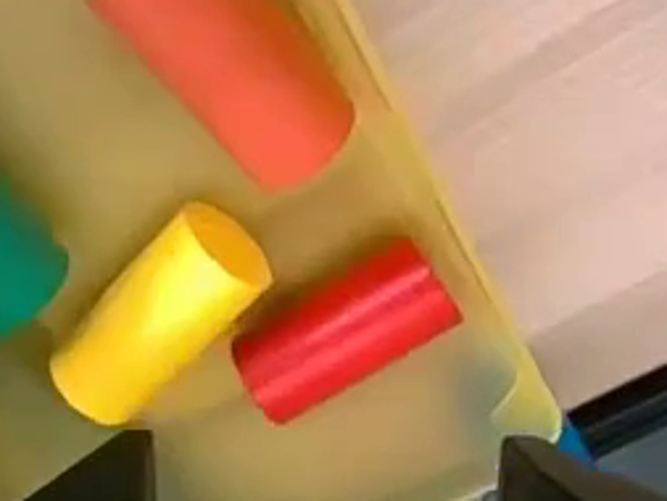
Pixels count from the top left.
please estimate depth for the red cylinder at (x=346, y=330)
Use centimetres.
The red cylinder at (x=346, y=330) appears at a camera distance of 23.3 centimetres.
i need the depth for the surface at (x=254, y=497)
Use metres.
The surface at (x=254, y=497) appears at a camera distance of 0.246 metres.
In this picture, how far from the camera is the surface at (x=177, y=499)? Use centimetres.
The surface at (x=177, y=499) lies at roughly 25.3 centimetres from the camera.
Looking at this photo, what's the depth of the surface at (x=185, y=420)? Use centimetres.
The surface at (x=185, y=420) sits 27.1 centimetres from the camera.
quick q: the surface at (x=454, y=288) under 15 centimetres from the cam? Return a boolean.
False
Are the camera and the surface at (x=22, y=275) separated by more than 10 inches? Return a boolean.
False
